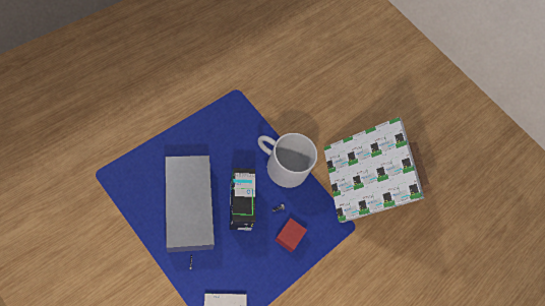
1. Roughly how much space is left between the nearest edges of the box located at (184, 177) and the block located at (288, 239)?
Roughly 11.8 centimetres.
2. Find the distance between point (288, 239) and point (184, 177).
Roughly 22.6 centimetres.
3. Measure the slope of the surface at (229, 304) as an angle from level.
Roughly 0°.
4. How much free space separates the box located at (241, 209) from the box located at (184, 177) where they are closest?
Roughly 3.3 centimetres.
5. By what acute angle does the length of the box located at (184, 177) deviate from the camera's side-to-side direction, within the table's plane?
Roughly 84°.
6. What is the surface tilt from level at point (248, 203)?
Roughly 0°.
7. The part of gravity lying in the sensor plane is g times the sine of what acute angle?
Roughly 27°.
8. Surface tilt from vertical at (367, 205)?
Roughly 43°.
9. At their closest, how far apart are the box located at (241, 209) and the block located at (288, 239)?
Roughly 5.0 centimetres.
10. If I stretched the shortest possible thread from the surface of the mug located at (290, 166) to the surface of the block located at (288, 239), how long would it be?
Roughly 7.1 centimetres.
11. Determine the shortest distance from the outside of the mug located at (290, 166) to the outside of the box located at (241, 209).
Roughly 3.9 centimetres.
